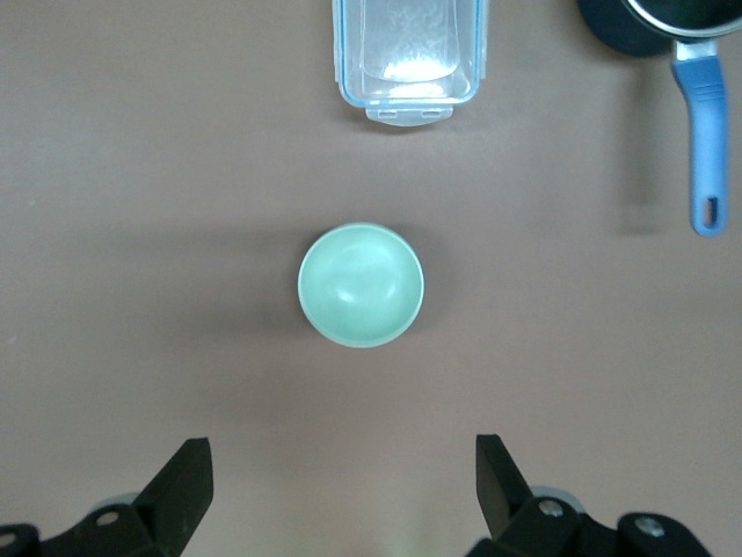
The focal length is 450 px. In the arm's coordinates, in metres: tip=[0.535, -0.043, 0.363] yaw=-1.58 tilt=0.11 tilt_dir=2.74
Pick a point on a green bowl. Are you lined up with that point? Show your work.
Green bowl: pixel (361, 284)
Spot straight below the gripper: (374, 264)
Gap right in the picture ≈ -0.016 m
Gap up in the picture ≈ -0.023 m
Picture right, in the arm's axes = (cos(yaw), sin(yaw)) = (cos(-1.58), sin(-1.58)) = (-0.009, -1.000)
Picture up, in the arm's axes = (-sin(yaw), cos(yaw)) = (1.000, -0.009)
Move = gap right × picture right + gap up × picture up = -0.016 × (-0.009, -1.000) + (-0.023) × (1.000, -0.009) = (-0.023, 0.016) m
New position = tip + move = (0.535, -0.043) + (-0.023, 0.016) = (0.512, -0.027) m
Length of the move = √((-0.023)² + 0.016²) = 0.028 m
Lined up (within 0.02 m)? 0.028 ≥ 0.02, so no
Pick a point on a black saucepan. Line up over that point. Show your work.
Black saucepan: pixel (667, 23)
Spot straight below the gripper: (374, 264)
Gap right in the picture ≈ 0.261 m
Gap up in the picture ≈ 0.225 m
Picture right, in the arm's axes = (cos(yaw), sin(yaw)) = (cos(-1.58), sin(-1.58)) = (-0.009, -1.000)
Picture up, in the arm's axes = (-sin(yaw), cos(yaw)) = (1.000, -0.009)
Move = gap right × picture right + gap up × picture up = 0.261 × (-0.009, -1.000) + 0.225 × (1.000, -0.009) = (0.223, -0.263) m
New position = tip + move = (0.535, -0.043) + (0.223, -0.263) = (0.758, -0.306) m
Length of the move = √(0.223² + (-0.263)²) = 0.345 m
Already lined up (within 0.02 m)? 0.345 ≥ 0.02, so no
